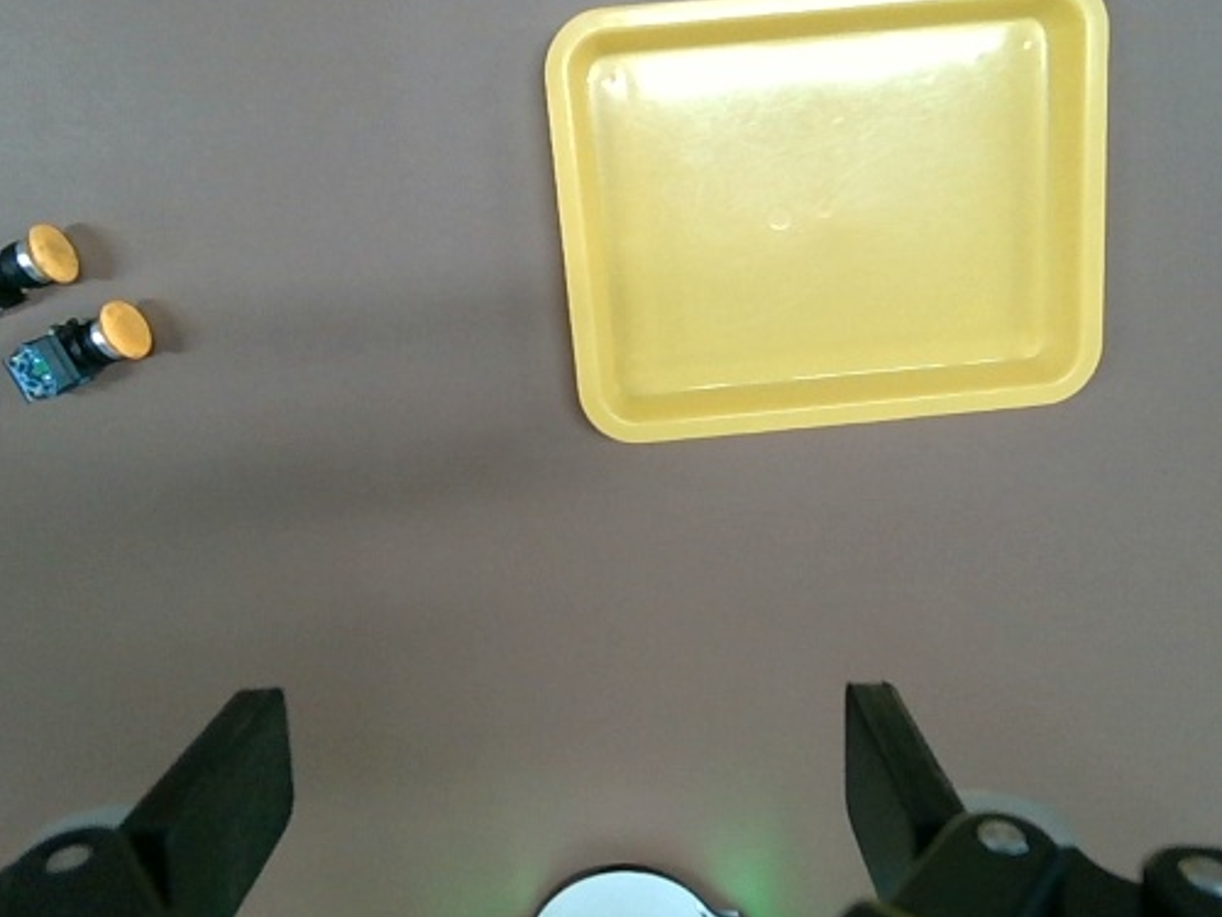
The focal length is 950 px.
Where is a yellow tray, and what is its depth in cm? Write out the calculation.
Position in the image: (822, 1)
Edges: (560, 232), (1105, 182)
Size in the image = √((1105 - 560)² + (232 - 182)²) = 547 px
True size ≈ 33.6 cm
Depth = focal length · true size / size in the image = 950 · 33.6 / 547 = 58.4 cm
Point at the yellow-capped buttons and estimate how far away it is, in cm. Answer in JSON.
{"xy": [84, 350], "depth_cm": 58.4}
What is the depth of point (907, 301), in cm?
61.2
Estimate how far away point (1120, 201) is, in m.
0.597
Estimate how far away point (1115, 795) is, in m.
0.698
